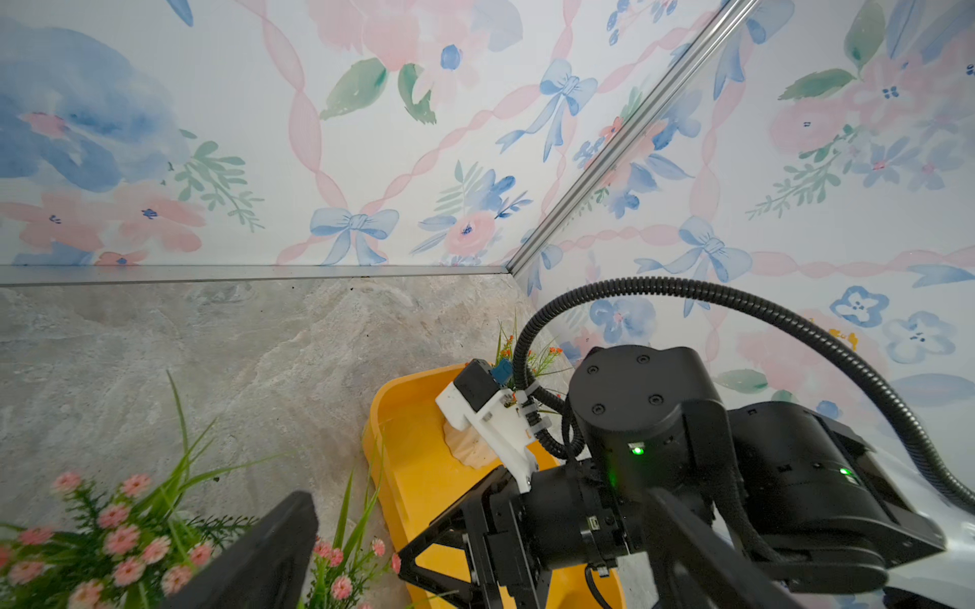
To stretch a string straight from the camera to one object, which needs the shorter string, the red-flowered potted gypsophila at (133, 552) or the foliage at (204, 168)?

the red-flowered potted gypsophila

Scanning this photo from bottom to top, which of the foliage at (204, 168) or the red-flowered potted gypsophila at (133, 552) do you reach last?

the foliage

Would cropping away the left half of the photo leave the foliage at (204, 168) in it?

no

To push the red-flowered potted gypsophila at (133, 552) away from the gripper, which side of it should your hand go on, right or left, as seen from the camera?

right

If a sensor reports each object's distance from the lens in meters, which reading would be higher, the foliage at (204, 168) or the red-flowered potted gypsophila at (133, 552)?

the foliage

